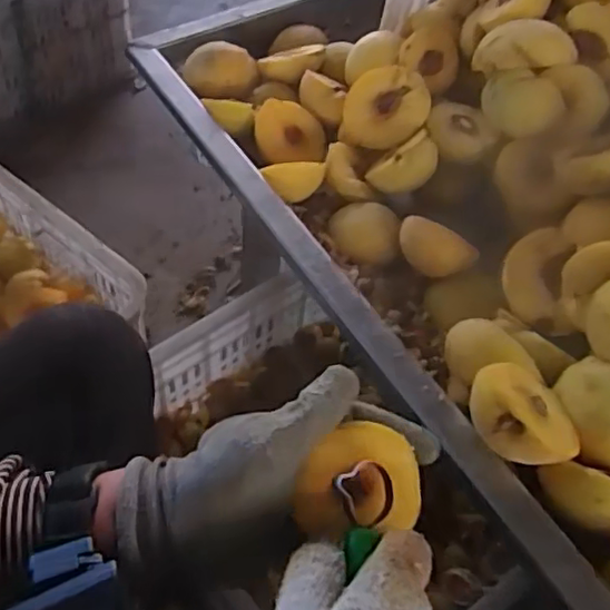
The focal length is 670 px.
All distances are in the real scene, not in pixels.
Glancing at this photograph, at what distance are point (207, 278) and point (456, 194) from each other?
0.531 meters

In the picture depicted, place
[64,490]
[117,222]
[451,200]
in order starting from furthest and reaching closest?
[117,222], [451,200], [64,490]

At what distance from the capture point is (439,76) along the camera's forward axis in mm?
661

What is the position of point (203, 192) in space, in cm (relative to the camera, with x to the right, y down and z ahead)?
(-19.1, -21.1, 119.2)

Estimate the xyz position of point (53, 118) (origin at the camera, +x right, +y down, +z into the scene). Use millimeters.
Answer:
(-498, -371, 1231)

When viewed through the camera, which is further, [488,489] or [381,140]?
[381,140]

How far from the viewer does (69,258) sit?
0.808 meters

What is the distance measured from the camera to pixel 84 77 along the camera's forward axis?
4.072 feet

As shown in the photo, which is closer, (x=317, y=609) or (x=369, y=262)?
(x=317, y=609)

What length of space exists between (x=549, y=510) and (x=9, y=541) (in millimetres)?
320

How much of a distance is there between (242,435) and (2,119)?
1116 mm

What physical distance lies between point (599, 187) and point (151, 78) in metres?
0.421

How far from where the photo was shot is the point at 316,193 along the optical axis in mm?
638

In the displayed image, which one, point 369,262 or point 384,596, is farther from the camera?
point 369,262

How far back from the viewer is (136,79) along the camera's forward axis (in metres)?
1.326

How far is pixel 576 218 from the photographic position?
57.7 cm

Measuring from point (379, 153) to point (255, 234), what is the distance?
499mm

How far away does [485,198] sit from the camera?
0.633 meters

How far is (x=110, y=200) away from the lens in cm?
124.9

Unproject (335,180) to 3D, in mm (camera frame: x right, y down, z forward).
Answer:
(25, -115, 605)

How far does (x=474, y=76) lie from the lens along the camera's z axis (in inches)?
26.82

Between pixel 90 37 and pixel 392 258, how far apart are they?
921 millimetres

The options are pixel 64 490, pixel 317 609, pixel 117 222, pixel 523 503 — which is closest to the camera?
pixel 317 609
